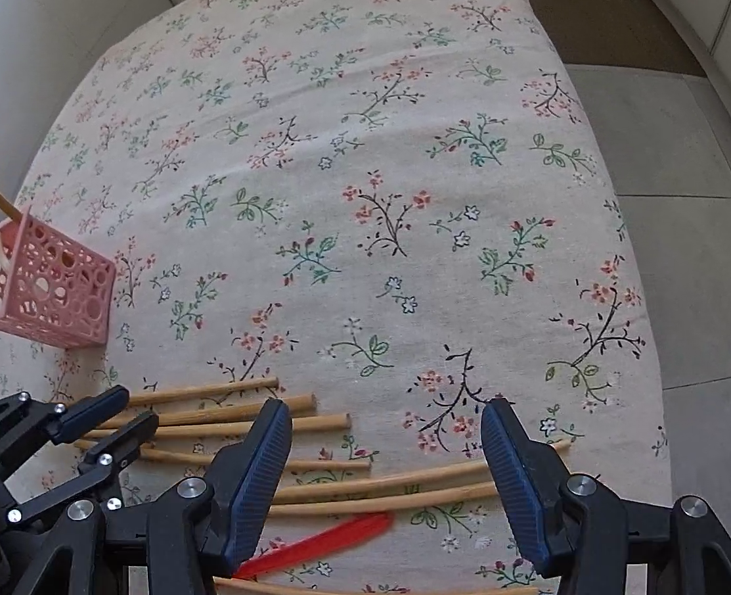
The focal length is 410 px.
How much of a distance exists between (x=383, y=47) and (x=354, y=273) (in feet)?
0.674

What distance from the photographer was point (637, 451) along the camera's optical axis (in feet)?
0.535

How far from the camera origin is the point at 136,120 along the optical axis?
13.97 inches

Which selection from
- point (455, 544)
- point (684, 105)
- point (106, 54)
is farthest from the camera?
point (684, 105)

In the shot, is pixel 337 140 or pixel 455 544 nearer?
pixel 455 544

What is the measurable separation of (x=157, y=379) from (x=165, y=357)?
0.017 m

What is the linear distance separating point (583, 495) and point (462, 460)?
12.7cm

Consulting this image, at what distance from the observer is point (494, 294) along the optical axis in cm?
20.8

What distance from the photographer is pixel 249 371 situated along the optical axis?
231mm

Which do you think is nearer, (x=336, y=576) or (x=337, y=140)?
(x=336, y=576)

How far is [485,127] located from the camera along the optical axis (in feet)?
0.781

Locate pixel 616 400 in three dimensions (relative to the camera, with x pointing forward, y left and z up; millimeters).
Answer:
(174, -129, -53)

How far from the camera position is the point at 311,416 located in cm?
21.4

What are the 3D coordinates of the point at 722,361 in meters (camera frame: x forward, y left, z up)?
(0.409, -0.517, -0.092)

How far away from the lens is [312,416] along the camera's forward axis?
0.214 m

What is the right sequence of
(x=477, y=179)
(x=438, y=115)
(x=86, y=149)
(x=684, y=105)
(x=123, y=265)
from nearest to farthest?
1. (x=477, y=179)
2. (x=438, y=115)
3. (x=123, y=265)
4. (x=86, y=149)
5. (x=684, y=105)

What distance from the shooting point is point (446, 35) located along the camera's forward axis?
280 mm

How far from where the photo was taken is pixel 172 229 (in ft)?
0.920

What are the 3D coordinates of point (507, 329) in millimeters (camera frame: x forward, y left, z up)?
(201, -74, -17)

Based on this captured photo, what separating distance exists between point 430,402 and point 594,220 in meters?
0.139

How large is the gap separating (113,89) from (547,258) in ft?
1.766

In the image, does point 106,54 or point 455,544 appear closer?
point 455,544

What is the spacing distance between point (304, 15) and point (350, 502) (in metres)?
0.422
